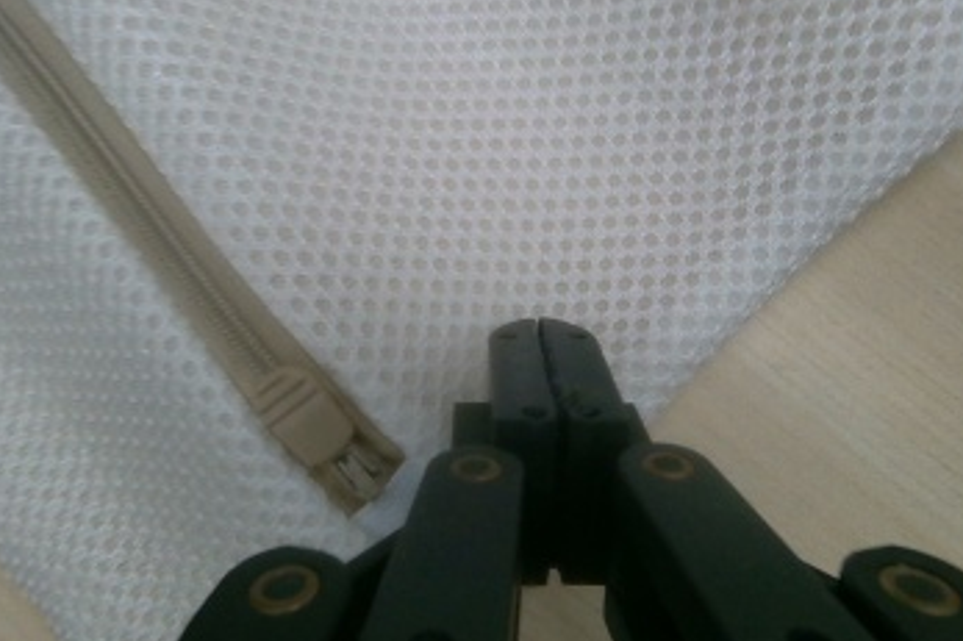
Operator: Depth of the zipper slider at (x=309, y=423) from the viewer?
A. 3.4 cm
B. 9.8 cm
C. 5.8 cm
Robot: B
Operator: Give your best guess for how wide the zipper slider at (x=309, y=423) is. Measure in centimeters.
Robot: 1.0 cm
